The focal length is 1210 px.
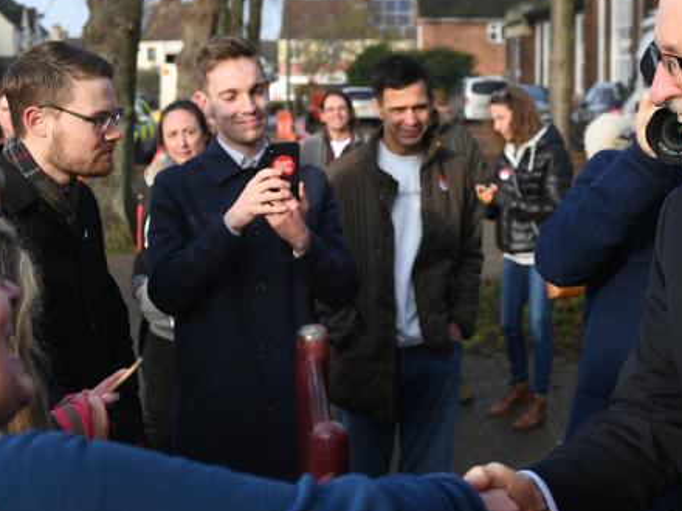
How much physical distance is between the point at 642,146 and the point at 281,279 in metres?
1.46

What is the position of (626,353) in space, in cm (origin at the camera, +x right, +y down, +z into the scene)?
(83, 29, 348)

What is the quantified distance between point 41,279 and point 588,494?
5.49ft

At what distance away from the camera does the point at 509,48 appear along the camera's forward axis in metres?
63.6

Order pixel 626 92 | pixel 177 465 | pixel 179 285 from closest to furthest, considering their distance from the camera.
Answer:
1. pixel 177 465
2. pixel 179 285
3. pixel 626 92

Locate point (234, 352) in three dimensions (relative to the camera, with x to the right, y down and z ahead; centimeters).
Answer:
(-37, 33, 422)

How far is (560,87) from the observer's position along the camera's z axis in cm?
2002

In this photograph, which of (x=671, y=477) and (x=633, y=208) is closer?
(x=671, y=477)

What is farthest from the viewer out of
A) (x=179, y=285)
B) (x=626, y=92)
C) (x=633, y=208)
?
(x=626, y=92)

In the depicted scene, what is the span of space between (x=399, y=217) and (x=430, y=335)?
0.59 m

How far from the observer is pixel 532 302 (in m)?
8.43

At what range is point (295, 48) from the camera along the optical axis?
7606cm

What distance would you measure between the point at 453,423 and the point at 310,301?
57.6 inches

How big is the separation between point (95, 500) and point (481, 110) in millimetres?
39786

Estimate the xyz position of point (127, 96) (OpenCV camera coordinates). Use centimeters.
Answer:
(-251, -188, 1448)

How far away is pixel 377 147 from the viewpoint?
18.7 ft

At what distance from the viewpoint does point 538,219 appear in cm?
806

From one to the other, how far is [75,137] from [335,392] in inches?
75.5

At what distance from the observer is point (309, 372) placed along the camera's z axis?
9.17 feet

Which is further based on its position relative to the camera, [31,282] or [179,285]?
[179,285]

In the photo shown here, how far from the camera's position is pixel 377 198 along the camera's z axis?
18.1 ft

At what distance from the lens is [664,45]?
2496mm

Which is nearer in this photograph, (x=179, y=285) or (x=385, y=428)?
(x=179, y=285)
